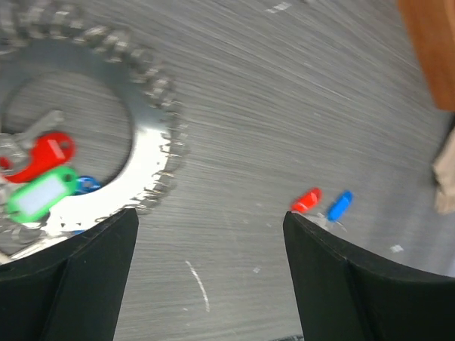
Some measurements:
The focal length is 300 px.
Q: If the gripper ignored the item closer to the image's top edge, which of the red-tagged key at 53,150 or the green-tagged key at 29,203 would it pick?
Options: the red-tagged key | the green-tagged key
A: the green-tagged key
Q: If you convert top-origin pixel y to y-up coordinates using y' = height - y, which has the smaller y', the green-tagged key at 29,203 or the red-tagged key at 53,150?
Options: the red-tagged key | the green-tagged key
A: the green-tagged key
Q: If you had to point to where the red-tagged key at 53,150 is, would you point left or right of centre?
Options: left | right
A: left
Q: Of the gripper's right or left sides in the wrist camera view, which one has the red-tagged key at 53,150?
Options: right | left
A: left
